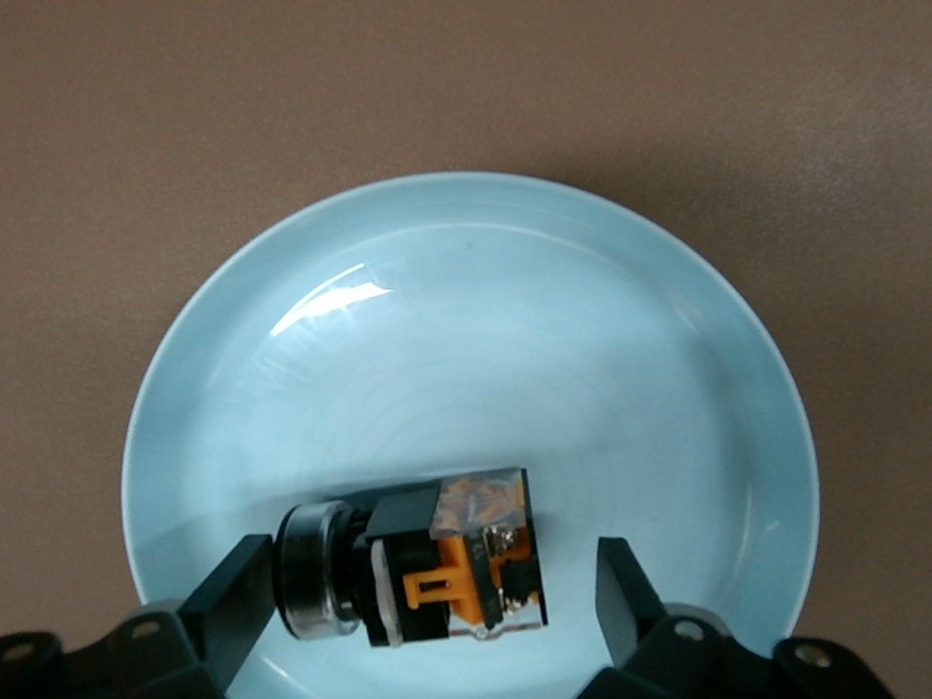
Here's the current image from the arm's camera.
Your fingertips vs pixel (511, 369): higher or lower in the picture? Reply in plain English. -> The fingertips are lower in the picture.
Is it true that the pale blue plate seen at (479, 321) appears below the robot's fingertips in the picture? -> No.
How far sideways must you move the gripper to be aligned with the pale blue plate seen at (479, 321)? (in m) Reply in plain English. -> For the pale blue plate seen at (479, 321): 0.013 m to the right.
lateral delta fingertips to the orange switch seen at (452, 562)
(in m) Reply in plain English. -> Maybe 0.006 m to the right.
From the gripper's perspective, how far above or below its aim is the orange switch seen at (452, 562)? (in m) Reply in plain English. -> Estimate: 0.016 m up.
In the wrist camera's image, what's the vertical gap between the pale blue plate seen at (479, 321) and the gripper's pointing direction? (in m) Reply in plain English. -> Around 0.072 m up, I think.
